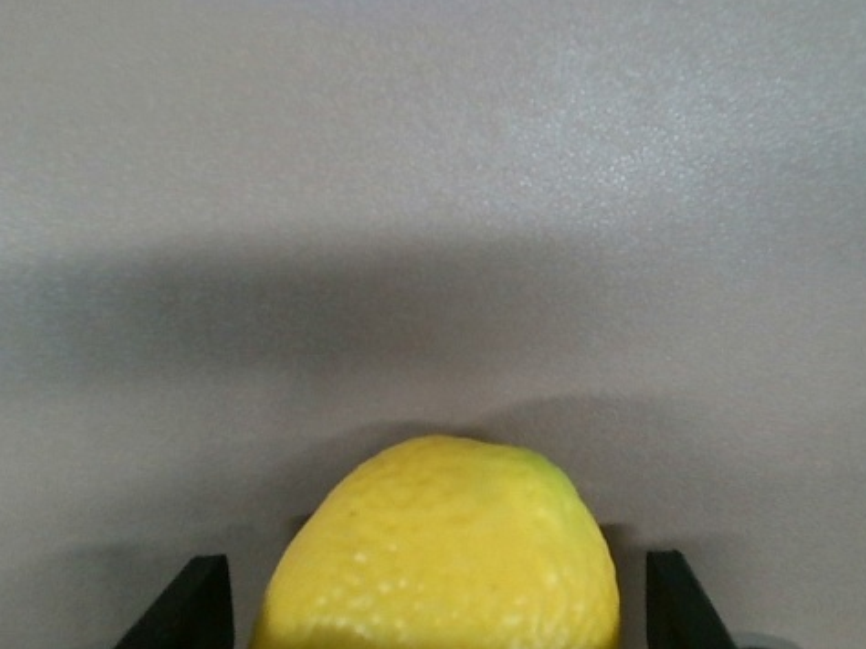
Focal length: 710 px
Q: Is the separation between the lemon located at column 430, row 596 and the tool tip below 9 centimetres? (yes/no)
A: yes
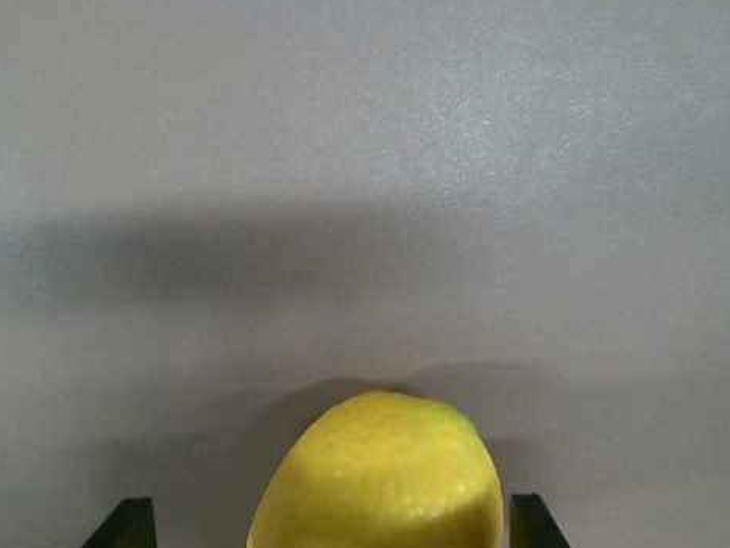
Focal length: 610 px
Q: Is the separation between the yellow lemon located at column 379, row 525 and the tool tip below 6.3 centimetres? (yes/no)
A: yes
